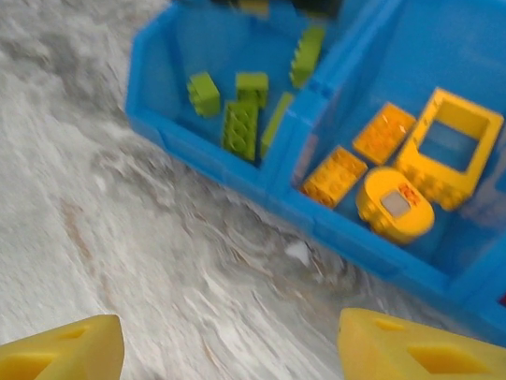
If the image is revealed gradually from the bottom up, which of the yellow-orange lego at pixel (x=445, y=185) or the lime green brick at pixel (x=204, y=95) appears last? the lime green brick
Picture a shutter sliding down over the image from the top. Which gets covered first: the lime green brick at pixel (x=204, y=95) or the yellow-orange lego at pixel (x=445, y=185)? the lime green brick
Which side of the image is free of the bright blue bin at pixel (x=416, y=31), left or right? left
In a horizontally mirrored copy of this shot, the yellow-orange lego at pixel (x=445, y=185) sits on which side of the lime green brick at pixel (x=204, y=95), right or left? left
